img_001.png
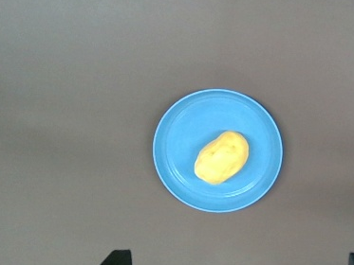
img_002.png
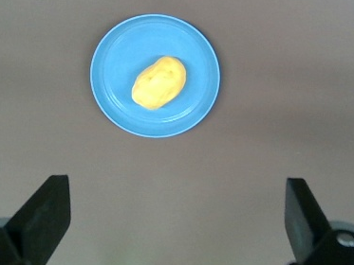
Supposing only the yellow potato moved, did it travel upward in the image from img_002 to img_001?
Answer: no
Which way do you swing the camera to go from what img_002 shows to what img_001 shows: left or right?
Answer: left
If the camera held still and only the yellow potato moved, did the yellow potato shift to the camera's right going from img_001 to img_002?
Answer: no
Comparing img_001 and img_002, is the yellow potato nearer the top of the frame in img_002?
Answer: yes
